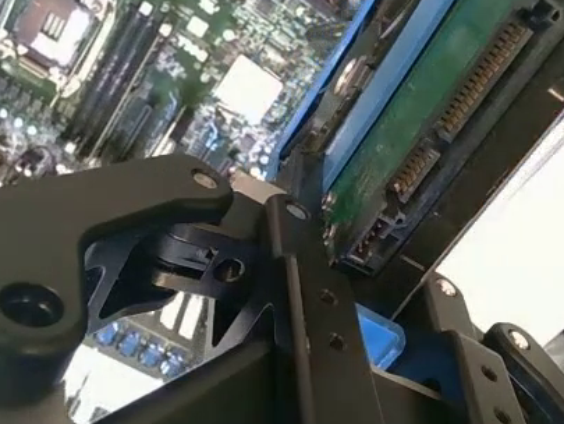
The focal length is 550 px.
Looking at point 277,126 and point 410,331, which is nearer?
point 410,331

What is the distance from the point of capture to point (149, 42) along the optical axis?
18.82 inches

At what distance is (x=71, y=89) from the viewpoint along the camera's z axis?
0.501 meters

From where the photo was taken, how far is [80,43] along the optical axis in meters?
0.482

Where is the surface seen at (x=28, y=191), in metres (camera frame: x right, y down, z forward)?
(-0.038, -0.003, 0.086)

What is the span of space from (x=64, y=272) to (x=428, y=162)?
7.4 centimetres

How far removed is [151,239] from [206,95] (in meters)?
0.409

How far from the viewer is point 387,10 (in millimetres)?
172

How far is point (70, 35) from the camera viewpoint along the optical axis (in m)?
0.480

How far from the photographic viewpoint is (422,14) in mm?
138

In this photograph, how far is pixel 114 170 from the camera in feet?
0.327

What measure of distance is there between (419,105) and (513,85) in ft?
0.076

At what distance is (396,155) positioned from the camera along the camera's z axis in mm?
122

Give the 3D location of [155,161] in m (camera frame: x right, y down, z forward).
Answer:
(-0.024, -0.010, 0.108)

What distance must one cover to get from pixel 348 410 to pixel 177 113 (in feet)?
1.508

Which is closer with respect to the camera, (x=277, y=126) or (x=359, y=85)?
(x=359, y=85)

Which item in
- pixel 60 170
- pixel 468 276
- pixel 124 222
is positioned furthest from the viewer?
pixel 468 276

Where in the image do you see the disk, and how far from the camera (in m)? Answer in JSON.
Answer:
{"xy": [442, 96], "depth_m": 0.114}
